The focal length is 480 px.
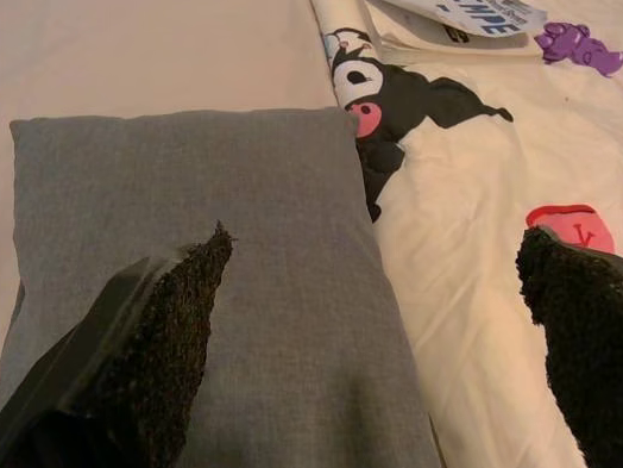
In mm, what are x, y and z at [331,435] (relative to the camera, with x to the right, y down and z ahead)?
(10, 96, 237)

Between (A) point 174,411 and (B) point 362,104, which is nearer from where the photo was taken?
(A) point 174,411

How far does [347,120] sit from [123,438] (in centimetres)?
36.9

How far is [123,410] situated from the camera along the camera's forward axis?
6.6 cm

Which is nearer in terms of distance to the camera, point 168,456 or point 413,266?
point 168,456

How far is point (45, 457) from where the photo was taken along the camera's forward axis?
0.060 metres

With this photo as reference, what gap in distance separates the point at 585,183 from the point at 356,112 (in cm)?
22.6

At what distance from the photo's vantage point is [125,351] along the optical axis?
0.218 ft

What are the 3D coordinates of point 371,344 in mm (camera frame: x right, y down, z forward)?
(33, 61, 270)

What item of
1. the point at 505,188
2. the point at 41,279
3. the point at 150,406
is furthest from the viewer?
the point at 505,188

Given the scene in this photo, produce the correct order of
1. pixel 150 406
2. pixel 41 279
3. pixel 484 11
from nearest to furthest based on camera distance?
pixel 150 406 < pixel 41 279 < pixel 484 11

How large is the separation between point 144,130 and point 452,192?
25.7cm

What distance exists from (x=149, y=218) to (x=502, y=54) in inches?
17.56

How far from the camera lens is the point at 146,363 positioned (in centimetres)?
7.1

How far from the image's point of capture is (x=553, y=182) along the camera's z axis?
0.430 m

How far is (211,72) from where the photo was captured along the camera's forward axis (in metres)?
0.537

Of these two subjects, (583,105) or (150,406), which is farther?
(583,105)

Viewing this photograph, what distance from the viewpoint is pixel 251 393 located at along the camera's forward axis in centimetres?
24.3

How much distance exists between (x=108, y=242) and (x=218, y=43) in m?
0.355

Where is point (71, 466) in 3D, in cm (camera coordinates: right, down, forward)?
(-3.0, 2.9, 6.2)

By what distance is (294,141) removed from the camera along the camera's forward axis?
36.1cm

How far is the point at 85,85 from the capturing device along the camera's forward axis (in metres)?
0.515

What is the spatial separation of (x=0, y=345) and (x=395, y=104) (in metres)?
0.391
